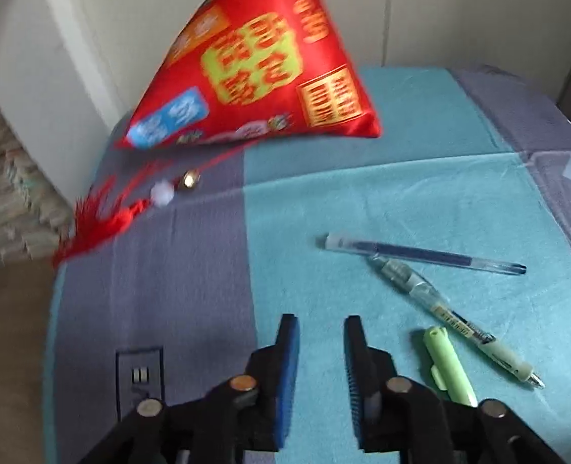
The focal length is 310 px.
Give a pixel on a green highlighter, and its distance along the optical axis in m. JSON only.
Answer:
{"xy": [448, 364], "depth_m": 0.141}

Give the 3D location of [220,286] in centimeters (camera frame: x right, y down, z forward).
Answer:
(-4.2, 3.5, 19.5)

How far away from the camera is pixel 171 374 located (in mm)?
165

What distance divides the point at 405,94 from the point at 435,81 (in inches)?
2.32

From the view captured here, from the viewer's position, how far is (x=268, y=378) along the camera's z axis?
8.0 cm

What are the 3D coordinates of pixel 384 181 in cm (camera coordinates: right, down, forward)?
(7.4, -3.9, 22.4)

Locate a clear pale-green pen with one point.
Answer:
(455, 320)

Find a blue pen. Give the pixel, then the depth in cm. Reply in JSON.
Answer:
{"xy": [424, 254], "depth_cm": 18.5}

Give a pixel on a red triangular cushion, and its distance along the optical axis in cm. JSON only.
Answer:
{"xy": [263, 64], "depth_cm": 18.5}

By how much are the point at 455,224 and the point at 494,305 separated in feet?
0.21

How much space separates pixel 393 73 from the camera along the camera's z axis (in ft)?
1.04

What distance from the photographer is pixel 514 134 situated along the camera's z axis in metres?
0.24

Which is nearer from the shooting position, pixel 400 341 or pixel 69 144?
pixel 400 341

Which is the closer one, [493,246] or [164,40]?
[493,246]

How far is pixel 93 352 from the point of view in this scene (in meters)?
0.18

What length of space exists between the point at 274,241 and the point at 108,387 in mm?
154

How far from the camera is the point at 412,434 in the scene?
0.180ft

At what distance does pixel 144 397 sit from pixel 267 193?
0.17m

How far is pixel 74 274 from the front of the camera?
0.21m

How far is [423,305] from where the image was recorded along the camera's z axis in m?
0.17

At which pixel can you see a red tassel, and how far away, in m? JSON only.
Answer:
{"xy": [116, 219], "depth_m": 0.230}

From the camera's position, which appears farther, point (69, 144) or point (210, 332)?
point (69, 144)
